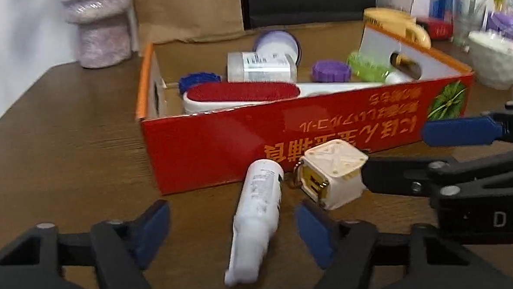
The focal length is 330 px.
If the pink vase is tapped gently on its left side as the camera sees it, so it shifts a bit, are the cream cube-shaped plug adapter and the pink vase closer together or further apart afterwards? Answer: closer together
If a photographer sorted just the pink vase and the cream cube-shaped plug adapter into near and far layers, would the pink vase go in the foreground or the background? Answer: the background
Which half, bottom or top, does the pink vase occupy after the frame is given a three-quarter turn clockwise? Answer: bottom
Which would a tape measure from the camera show a bigger reading for, the white bottle at pixel (258, 219) or the pink vase? Answer: the pink vase
